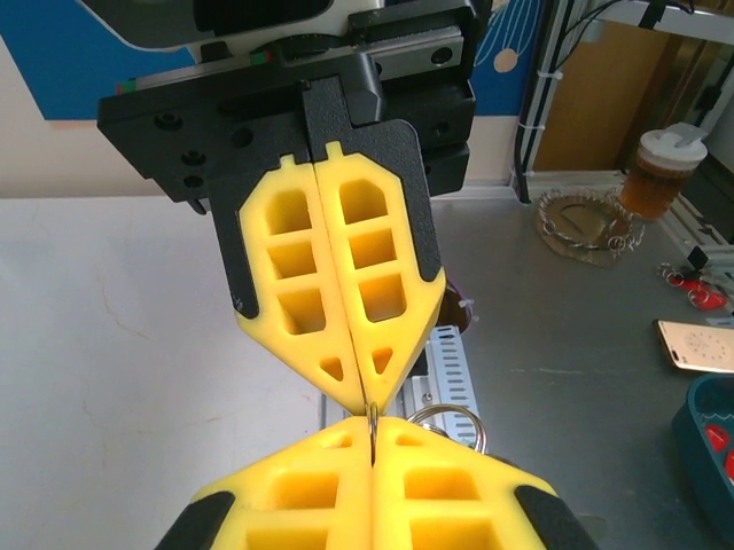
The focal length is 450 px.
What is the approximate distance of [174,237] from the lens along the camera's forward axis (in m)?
0.70

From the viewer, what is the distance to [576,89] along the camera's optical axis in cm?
92.9

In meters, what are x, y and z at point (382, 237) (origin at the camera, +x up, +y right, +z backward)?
(0.009, 0.004, -0.109)

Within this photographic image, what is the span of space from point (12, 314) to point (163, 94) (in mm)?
645

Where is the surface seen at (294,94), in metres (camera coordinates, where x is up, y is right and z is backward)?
(0.045, -0.019, -0.114)

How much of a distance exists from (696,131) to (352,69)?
77.1cm

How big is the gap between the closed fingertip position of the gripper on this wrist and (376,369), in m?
0.02

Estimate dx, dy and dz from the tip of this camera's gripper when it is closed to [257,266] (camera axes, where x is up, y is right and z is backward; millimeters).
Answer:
(37, -28, -14)

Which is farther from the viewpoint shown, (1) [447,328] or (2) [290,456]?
(1) [447,328]

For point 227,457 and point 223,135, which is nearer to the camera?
point 223,135

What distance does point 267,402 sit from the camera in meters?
0.50

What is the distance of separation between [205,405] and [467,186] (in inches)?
21.80

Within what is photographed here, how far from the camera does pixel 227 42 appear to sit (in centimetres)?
11.8

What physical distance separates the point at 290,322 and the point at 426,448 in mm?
49

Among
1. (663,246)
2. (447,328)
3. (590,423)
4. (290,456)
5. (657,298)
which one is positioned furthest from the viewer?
(663,246)

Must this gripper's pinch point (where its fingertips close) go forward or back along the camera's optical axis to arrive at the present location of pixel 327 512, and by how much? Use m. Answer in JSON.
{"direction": "back", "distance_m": 0.033}

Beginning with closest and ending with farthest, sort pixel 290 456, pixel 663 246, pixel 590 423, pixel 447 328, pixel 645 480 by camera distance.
pixel 290 456 < pixel 645 480 < pixel 590 423 < pixel 447 328 < pixel 663 246

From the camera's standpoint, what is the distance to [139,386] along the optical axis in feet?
1.69

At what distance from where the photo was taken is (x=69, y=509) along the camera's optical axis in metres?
0.42

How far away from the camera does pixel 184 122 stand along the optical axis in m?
0.11

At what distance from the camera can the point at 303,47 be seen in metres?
0.12

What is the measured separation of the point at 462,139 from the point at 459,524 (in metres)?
0.12

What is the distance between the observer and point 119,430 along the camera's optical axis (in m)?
0.48

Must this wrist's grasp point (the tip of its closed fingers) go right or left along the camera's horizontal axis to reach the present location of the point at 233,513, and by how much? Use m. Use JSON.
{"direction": "left", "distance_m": 0.020}

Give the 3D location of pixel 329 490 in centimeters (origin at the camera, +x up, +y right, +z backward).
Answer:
(-3.5, -0.6, -7.3)

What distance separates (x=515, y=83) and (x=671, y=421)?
52.1 cm

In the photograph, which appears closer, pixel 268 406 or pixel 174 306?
pixel 268 406
